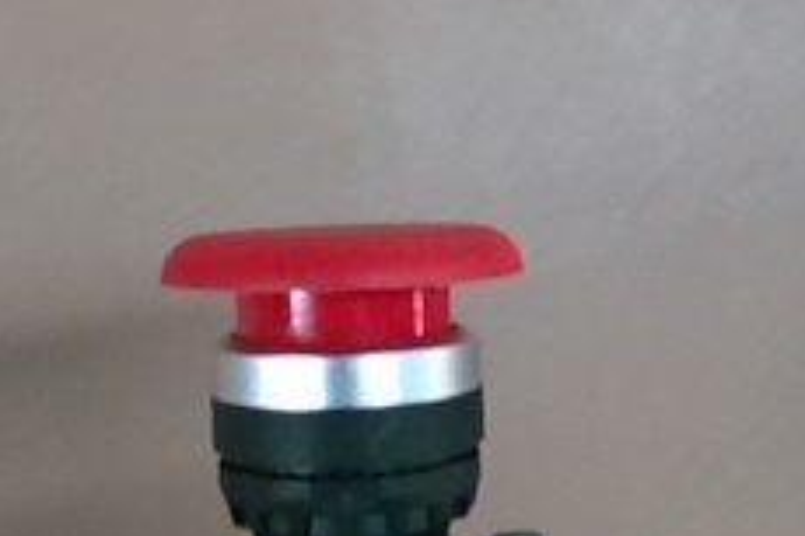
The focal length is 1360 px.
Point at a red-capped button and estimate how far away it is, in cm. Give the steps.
Position in the image: (320, 289)
Edge pixels: (343, 225), (343, 352)
Apparent span = 352 - 225 = 127 px
Physical span ≈ 1.3 cm
Distance = focal length * physical span / apparent span = 1360 * 1.3 / 127 = 13.9 cm
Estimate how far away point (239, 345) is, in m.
0.143
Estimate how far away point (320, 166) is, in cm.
35.2
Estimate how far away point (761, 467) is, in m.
0.362
